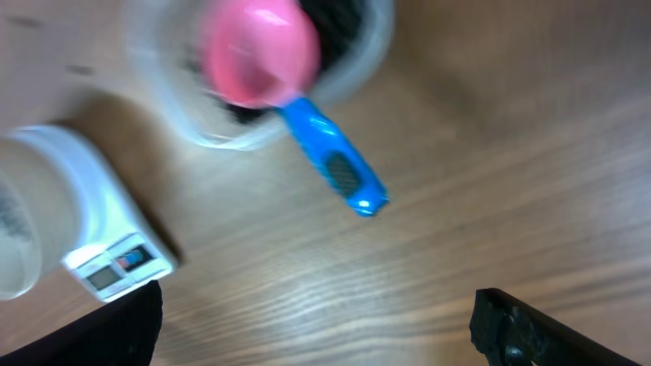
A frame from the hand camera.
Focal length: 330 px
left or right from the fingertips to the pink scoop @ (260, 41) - Left
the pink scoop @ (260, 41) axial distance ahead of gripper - 15.8 centimetres
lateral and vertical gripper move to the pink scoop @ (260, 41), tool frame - 4.0 centimetres to the left; 6.6 centimetres up
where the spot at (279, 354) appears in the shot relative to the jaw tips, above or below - Below
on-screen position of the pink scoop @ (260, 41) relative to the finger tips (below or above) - Above
